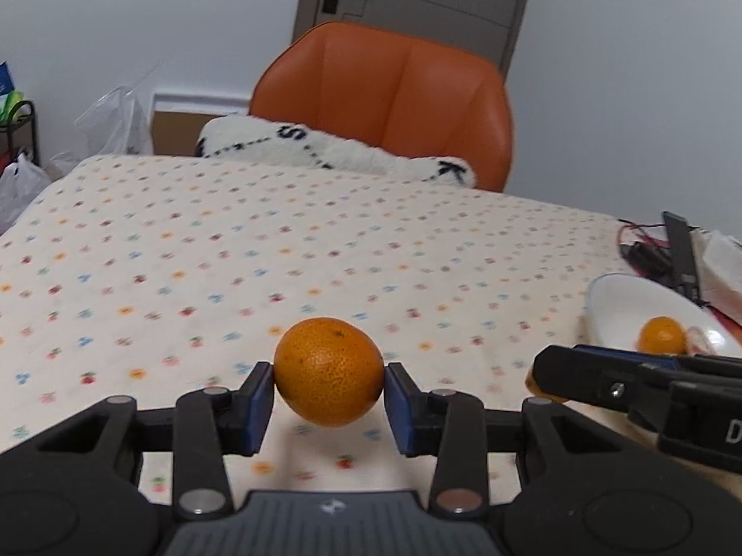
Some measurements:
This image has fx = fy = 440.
true width of the orange at [327, 365] = 3.9 centimetres
the white plate camera distance = 29.6 centimetres
the white plate at [622, 304] → the orange at [327, 365] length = 28.0 centimetres
